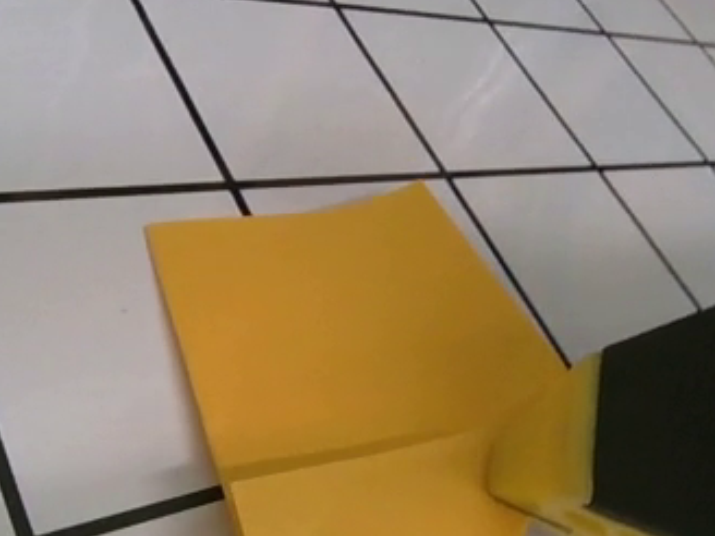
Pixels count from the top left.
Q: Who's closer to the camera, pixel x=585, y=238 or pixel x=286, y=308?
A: pixel x=286, y=308
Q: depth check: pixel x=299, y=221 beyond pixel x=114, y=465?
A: yes
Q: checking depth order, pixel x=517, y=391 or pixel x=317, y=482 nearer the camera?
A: pixel x=317, y=482
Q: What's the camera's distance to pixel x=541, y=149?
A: 401 mm
